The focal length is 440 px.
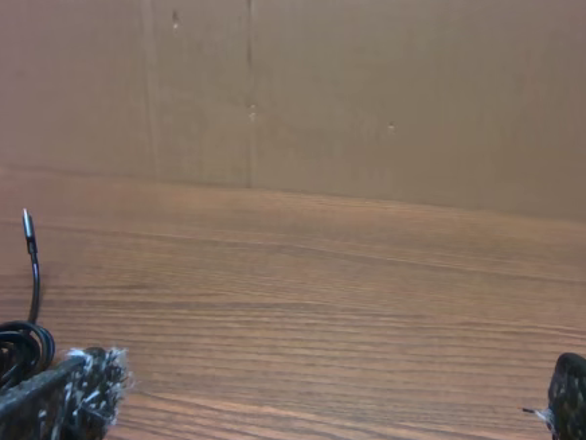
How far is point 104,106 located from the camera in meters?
0.65

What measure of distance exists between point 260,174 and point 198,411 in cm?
39.5

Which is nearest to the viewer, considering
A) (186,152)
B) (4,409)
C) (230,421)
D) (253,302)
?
(4,409)

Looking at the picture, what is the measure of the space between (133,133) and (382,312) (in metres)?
0.46

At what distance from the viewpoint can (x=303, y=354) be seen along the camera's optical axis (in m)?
0.35

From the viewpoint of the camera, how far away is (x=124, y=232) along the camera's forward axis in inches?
21.01

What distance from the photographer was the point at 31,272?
0.46 metres

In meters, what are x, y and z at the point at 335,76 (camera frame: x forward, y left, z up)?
(0.569, -0.057, 0.190)

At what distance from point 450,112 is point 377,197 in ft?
0.51

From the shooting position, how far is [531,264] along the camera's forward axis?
0.47 meters

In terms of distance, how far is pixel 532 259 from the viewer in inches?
19.11

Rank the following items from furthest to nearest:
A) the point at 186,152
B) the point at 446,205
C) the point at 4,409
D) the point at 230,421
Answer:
the point at 186,152, the point at 446,205, the point at 230,421, the point at 4,409

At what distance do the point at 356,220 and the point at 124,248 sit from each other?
0.913ft

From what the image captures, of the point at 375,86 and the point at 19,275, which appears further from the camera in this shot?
the point at 375,86

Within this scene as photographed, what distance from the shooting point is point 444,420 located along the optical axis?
295 mm

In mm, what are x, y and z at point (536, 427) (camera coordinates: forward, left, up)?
(287, -170, -144)

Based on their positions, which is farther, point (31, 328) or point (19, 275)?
point (19, 275)

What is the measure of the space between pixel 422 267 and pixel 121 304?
0.30 metres

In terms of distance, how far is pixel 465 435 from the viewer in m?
0.28

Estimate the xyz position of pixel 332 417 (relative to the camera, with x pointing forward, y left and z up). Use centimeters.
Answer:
(30.0, -2.8, -13.6)

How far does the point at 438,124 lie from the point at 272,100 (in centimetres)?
22.9

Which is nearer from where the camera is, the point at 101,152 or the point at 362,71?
the point at 362,71

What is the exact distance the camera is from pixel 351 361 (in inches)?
13.62
